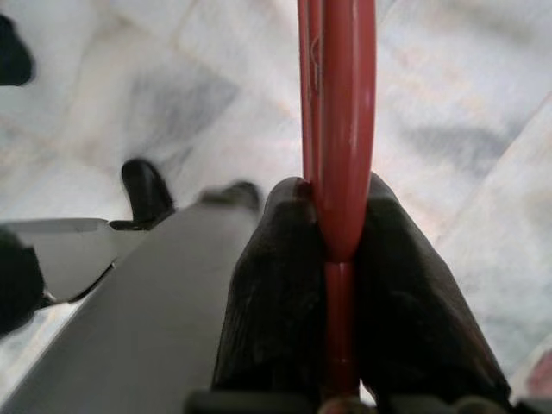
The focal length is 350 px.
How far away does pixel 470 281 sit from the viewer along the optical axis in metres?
0.654

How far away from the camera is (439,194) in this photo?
2.055 ft

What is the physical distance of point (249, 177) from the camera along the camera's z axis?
0.617m

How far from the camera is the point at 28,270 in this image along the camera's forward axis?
0.273m

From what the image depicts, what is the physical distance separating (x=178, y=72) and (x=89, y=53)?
147 mm

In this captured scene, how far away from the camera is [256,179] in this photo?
0.617m

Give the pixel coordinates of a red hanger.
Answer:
(338, 128)

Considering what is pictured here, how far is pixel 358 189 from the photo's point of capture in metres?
0.060

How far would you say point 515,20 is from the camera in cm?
59.5

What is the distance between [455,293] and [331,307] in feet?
0.070

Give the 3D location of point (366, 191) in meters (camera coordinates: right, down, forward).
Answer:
(0.016, -0.002, 0.062)

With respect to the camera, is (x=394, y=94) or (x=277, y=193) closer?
(x=277, y=193)

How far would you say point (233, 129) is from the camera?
602mm

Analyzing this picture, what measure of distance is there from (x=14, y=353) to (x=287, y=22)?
31.40 inches

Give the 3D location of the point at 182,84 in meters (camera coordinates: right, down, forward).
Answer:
(-0.159, -0.200, 0.586)

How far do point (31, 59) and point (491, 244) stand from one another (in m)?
0.861

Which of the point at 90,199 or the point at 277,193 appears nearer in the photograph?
the point at 277,193
